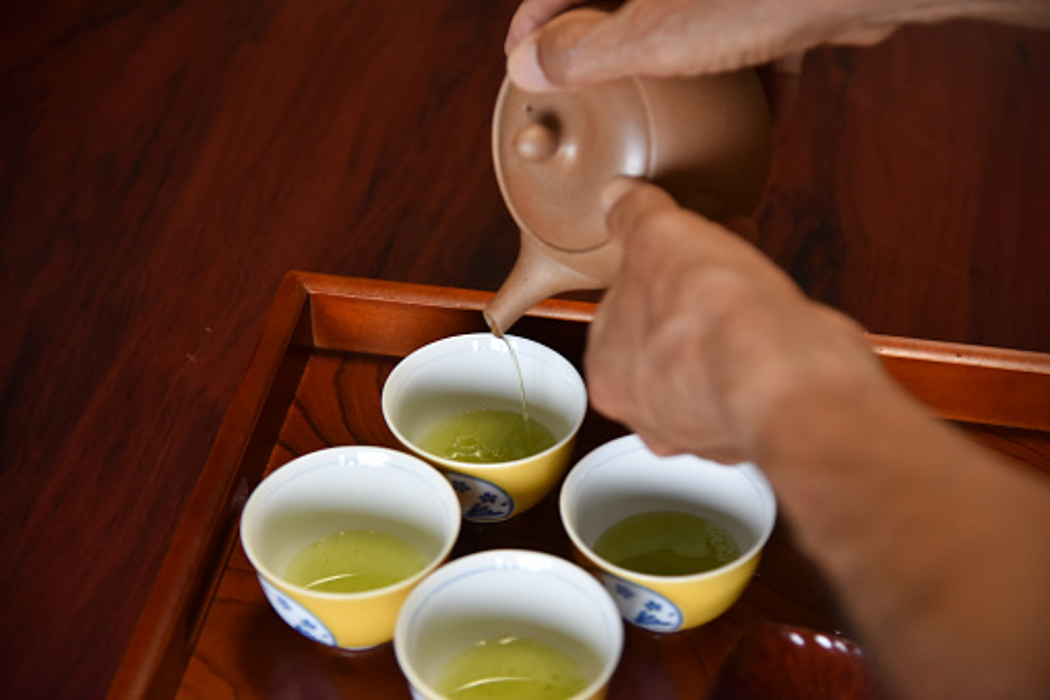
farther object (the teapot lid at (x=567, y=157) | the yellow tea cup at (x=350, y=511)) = yellow tea cup
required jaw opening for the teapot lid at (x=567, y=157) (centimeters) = 6.2
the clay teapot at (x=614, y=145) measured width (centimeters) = 12.0
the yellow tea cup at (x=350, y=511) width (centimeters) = 8.2
